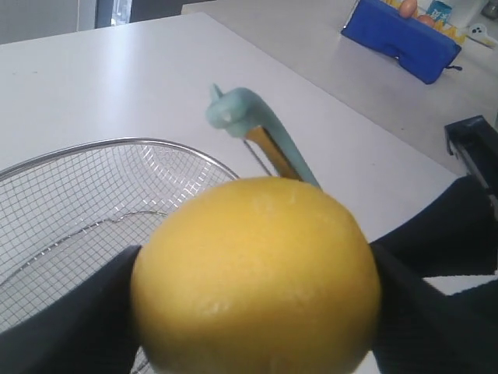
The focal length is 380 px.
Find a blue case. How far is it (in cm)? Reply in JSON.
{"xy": [424, 51], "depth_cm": 108.3}
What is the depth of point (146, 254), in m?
0.097
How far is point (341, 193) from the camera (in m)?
0.533
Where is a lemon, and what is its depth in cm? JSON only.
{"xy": [254, 280], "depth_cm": 8.1}
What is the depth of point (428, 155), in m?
0.718
